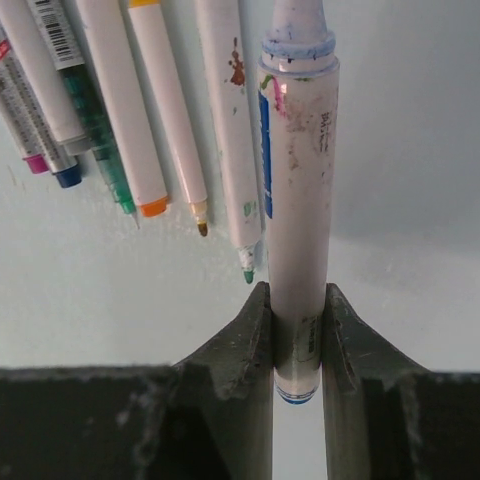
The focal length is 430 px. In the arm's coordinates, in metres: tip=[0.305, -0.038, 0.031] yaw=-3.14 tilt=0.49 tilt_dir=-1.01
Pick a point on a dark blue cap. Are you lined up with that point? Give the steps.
Dark blue cap: pixel (68, 177)
Spot straight below the gripper: (315, 257)
Gap right in the picture ≈ -0.101 m
Gap up in the picture ≈ 0.029 m
Picture right, in the arm's axes = (cos(yaw), sin(yaw)) = (cos(-3.14), sin(-3.14)) = (-1.000, -0.002)
Picture up, in the arm's axes = (-sin(yaw), cos(yaw)) = (0.002, -1.000)
Move = gap right × picture right + gap up × picture up = -0.101 × (-1.000, -0.002) + 0.029 × (0.002, -1.000) = (0.101, -0.029) m
Target = tip + move = (0.305, -0.038) + (0.101, -0.029) = (0.406, -0.067) m
Length of the move = √(0.101² + (-0.029)²) = 0.105 m
Lined up (within 0.02 m)? 0.105 ≥ 0.02, so no
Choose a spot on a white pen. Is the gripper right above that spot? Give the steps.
White pen: pixel (218, 20)
Spot straight below the gripper: (315, 257)
Gap right in the picture ≈ -0.027 m
Gap up in the picture ≈ 0.084 m
Picture right, in the arm's axes = (cos(yaw), sin(yaw)) = (cos(-3.14), sin(-3.14)) = (-1.000, -0.002)
Picture up, in the arm's axes = (-sin(yaw), cos(yaw)) = (0.002, -1.000)
Move = gap right × picture right + gap up × picture up = -0.027 × (-1.000, -0.002) + 0.084 × (0.002, -1.000) = (0.027, -0.084) m
Target = tip + move = (0.305, -0.038) + (0.027, -0.084) = (0.332, -0.122) m
Length of the move = √(0.027² + (-0.084)²) = 0.088 m
Lined up (within 0.02 m)? 0.088 ≥ 0.02, so no
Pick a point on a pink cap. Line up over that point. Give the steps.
Pink cap: pixel (33, 160)
Spot straight below the gripper: (315, 257)
Gap right in the picture ≈ -0.114 m
Gap up in the picture ≈ 0.035 m
Picture right, in the arm's axes = (cos(yaw), sin(yaw)) = (cos(-3.14), sin(-3.14)) = (-1.000, -0.002)
Picture up, in the arm's axes = (-sin(yaw), cos(yaw)) = (0.002, -1.000)
Move = gap right × picture right + gap up × picture up = -0.114 × (-1.000, -0.002) + 0.035 × (0.002, -1.000) = (0.114, -0.035) m
Target = tip + move = (0.305, -0.038) + (0.114, -0.035) = (0.419, -0.073) m
Length of the move = √(0.114² + (-0.035)²) = 0.119 m
Already lined up (within 0.02 m)? 0.119 ≥ 0.02, so no
